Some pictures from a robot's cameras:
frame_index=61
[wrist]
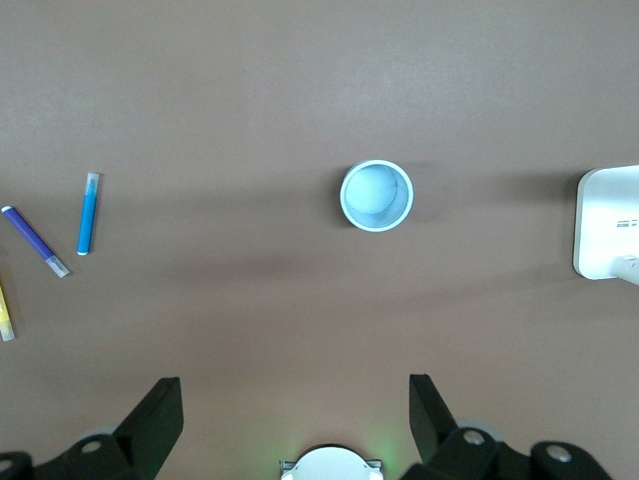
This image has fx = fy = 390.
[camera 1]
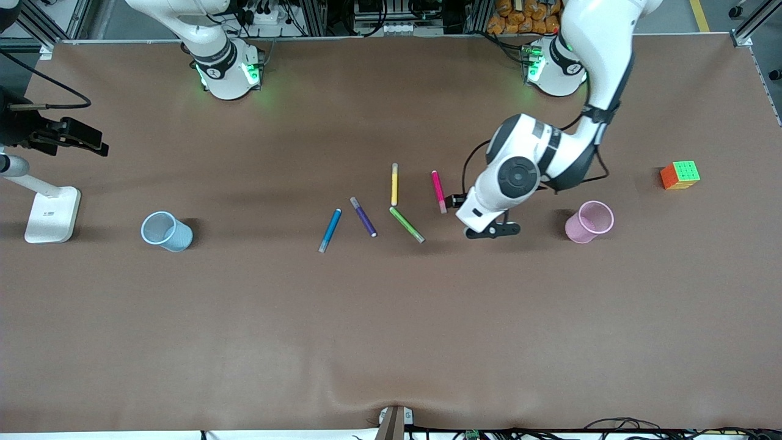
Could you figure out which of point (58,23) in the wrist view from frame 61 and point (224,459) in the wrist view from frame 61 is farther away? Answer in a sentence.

Of point (58,23) in the wrist view from frame 61 and point (224,459) in the wrist view from frame 61, the one with the larger depth is point (224,459) in the wrist view from frame 61.

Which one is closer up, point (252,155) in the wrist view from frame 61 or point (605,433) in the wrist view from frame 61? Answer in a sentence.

Comparing how far point (252,155) in the wrist view from frame 61 and point (605,433) in the wrist view from frame 61 are from the camera, the nearer is point (252,155) in the wrist view from frame 61.

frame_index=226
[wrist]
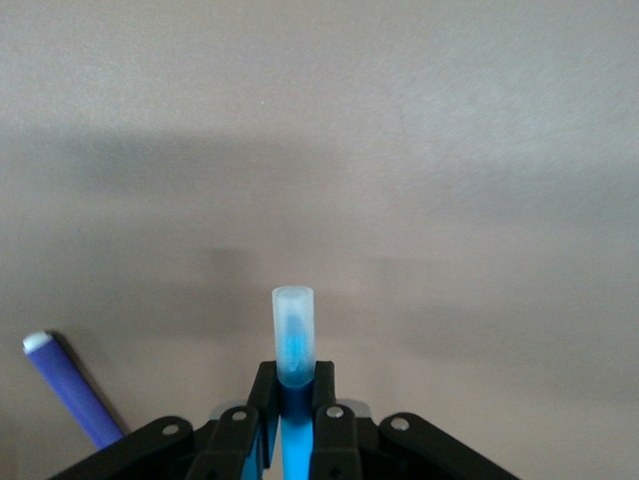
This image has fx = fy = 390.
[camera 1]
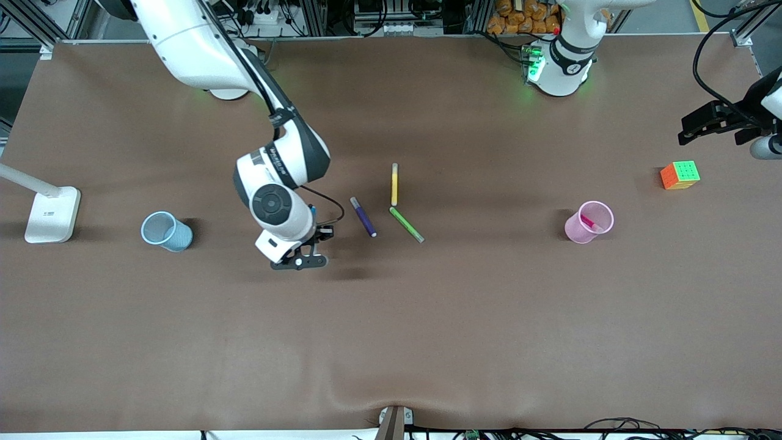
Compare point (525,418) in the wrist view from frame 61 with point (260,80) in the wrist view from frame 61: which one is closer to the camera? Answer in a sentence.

For point (525,418) in the wrist view from frame 61 versus point (260,80) in the wrist view from frame 61, closer to the camera is point (260,80) in the wrist view from frame 61.

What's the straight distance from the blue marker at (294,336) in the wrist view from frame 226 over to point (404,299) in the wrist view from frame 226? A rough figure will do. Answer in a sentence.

The direct distance between the blue marker at (294,336) in the wrist view from frame 226 and point (404,299) in the wrist view from frame 226 works out to 11 centimeters.

